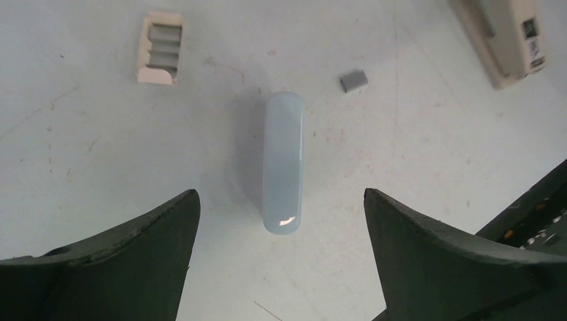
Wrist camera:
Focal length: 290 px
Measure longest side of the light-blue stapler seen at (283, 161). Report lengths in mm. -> 103 millimeters
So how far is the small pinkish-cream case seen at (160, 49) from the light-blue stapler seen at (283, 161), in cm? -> 15.5 centimeters
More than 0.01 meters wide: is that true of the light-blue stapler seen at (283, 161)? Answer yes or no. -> yes
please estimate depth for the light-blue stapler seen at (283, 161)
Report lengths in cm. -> 20.5 centimeters
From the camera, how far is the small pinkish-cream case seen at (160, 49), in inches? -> 9.9 inches
